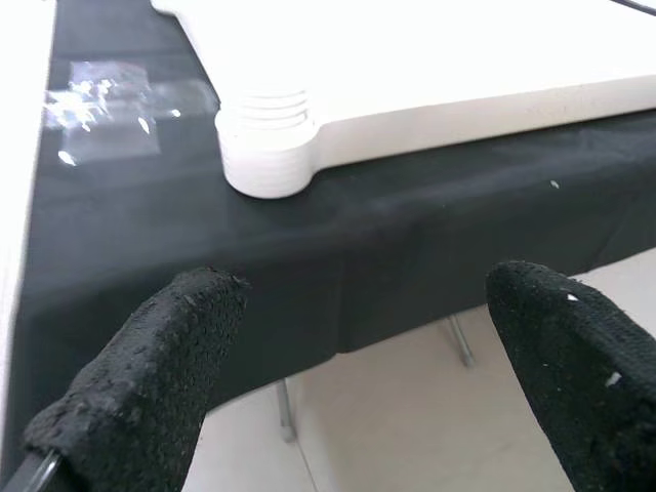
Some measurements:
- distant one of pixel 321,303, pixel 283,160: pixel 321,303
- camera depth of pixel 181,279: 3.4 inches
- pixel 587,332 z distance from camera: 2.6 inches
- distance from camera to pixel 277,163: 9.1 inches
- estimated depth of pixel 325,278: 10.1 inches
